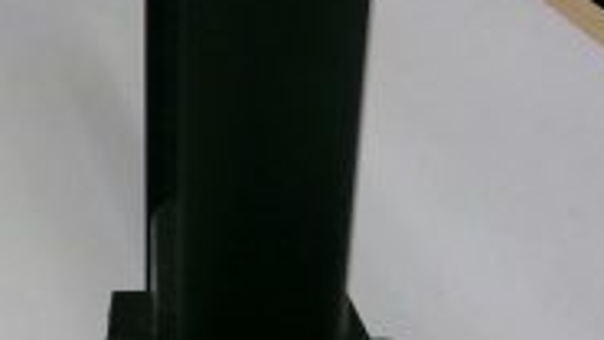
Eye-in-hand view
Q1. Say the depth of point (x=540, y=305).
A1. 27.7 centimeters.

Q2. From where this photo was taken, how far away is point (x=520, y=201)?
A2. 32.7 centimeters.

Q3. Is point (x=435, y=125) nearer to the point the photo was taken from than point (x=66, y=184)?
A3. No.

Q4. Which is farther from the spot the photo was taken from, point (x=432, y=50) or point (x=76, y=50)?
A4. Point (x=432, y=50).

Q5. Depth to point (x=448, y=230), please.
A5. 29.6 centimeters.

